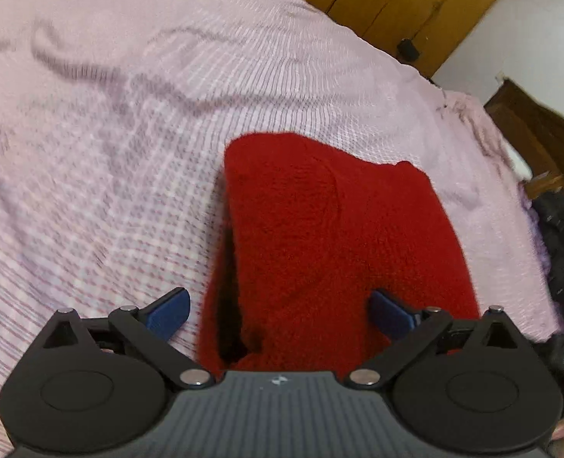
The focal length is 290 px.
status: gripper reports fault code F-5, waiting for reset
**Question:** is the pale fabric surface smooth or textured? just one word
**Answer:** textured

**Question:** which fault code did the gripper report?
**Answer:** the gripper reported fault code F-5.

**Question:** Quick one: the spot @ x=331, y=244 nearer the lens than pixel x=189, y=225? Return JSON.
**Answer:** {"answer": true}

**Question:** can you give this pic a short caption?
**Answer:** gripper over folded red fabric

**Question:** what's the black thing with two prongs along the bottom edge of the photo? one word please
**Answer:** gripper

